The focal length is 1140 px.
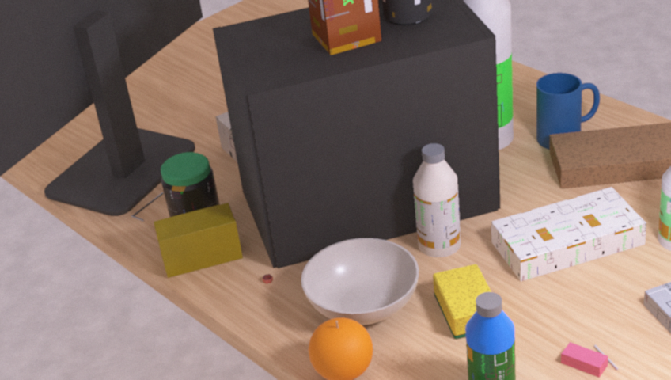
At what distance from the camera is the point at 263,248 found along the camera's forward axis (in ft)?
5.482

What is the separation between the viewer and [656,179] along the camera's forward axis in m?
1.708

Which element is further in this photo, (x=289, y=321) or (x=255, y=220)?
(x=255, y=220)

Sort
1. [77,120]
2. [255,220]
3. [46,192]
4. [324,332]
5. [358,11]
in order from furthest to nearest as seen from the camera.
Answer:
[77,120]
[46,192]
[255,220]
[358,11]
[324,332]

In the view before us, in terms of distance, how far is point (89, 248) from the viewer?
3043 mm

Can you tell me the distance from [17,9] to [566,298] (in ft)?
2.787

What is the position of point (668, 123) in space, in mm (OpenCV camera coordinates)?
(513, -103, 1764)

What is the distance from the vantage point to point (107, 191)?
5.974 feet

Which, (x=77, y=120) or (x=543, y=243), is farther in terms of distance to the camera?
(x=77, y=120)

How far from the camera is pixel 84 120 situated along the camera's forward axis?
6.665 ft

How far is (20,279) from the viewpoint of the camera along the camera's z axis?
9.718 ft

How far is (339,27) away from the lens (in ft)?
4.966

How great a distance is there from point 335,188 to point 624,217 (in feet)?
1.314

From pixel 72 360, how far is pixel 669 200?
161.9cm

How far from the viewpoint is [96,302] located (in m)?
2.853

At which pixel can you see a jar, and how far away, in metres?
(188, 184), 1.669 metres

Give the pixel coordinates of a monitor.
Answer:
[81,72]

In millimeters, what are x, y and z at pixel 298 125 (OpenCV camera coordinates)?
(-49, -85, 1511)

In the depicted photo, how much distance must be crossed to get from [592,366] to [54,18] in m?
0.899
